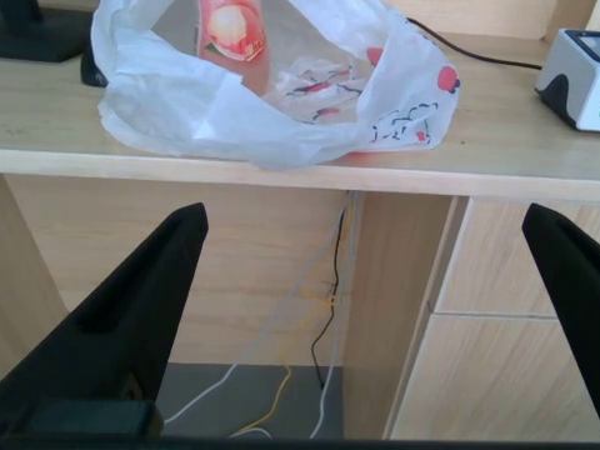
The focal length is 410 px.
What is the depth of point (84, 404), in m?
0.06
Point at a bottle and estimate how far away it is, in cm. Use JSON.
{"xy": [231, 35], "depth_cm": 34.4}
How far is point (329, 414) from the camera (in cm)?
108.9
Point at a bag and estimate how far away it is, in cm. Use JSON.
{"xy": [326, 91], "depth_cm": 41.2}
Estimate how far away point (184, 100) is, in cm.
20.5
